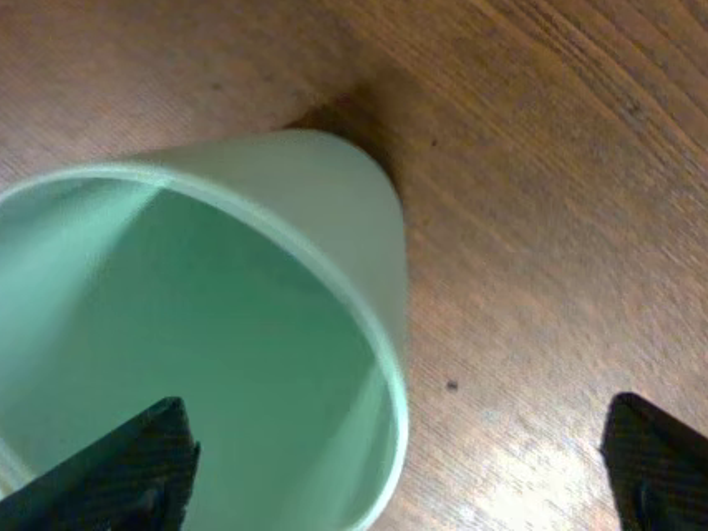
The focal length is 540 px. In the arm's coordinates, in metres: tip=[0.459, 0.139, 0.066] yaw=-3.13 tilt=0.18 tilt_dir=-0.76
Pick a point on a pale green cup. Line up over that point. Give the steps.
Pale green cup: pixel (188, 316)
Spot straight below the gripper: (431, 265)
Error right in the image ≈ -0.061 m
Error up in the image ≈ -0.004 m
Image right, in the arm's axes = (cos(yaw), sin(yaw)) = (cos(-3.13), sin(-3.13)) = (-1.000, -0.012)
Image up, in the arm's axes = (-sin(yaw), cos(yaw)) = (0.012, -1.000)
Move = error right × image right + error up × image up = -0.061 × (-1.000, -0.012) + (-0.004) × (0.012, -1.000) = (0.061, 0.005) m
Goal = tip + move = (0.459, 0.139) + (0.061, 0.005) = (0.520, 0.144) m
Distance to move = √(0.061² + 0.005²) = 0.061 m
Lined up to begin with (within 0.02 m)? 0.061 ≥ 0.02, so no
